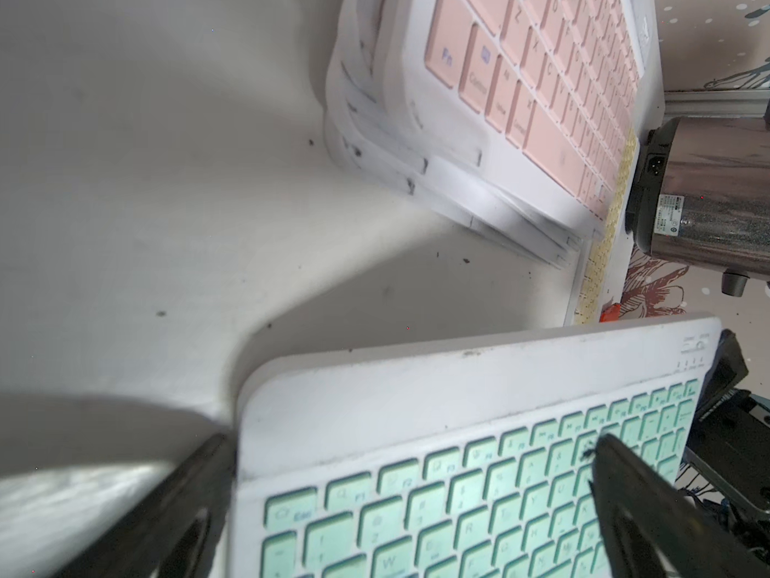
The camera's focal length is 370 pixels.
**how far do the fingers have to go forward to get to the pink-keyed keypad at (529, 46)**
7.1cm

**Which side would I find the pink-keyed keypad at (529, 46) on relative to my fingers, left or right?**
right

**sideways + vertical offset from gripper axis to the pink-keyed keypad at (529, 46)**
3.8cm right; 8.7cm up

